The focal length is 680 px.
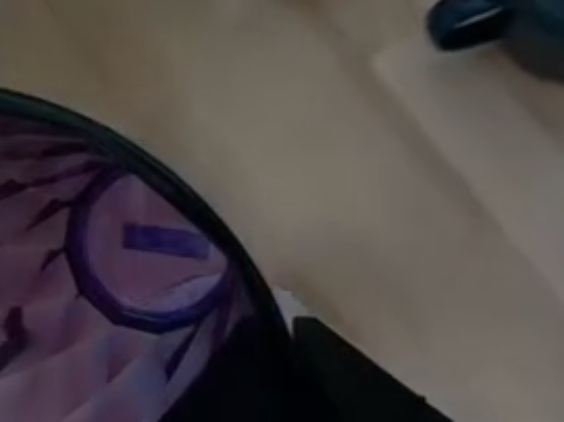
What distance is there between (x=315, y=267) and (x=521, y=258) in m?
0.11

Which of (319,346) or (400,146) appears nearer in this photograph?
(319,346)

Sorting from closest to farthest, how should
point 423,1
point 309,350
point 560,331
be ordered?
point 309,350
point 560,331
point 423,1

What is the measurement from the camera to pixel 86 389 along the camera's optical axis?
131 mm

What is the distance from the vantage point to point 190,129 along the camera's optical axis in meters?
0.41

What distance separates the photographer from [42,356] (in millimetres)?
132

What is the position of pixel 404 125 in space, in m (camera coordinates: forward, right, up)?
(0.385, 0.068, 0.047)

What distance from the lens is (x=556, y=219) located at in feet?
1.19

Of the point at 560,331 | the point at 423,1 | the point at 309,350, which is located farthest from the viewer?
the point at 423,1

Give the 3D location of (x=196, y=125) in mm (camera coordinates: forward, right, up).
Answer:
(413, -53, 52)

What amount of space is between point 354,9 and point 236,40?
0.237 feet

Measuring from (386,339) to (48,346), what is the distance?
0.882ft

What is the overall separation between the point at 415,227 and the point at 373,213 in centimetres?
2.4

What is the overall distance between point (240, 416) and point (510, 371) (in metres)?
0.32

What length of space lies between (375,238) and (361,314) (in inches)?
1.73

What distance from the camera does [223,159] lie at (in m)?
0.41

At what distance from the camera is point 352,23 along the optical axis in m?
0.40

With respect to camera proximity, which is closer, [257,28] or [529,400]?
[529,400]

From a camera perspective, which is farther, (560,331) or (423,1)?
(423,1)

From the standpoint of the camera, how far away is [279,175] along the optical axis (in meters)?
0.40

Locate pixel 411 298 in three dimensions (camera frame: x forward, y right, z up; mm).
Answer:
(376, 70, -48)

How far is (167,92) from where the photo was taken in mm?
419

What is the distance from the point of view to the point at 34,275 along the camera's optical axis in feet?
0.44
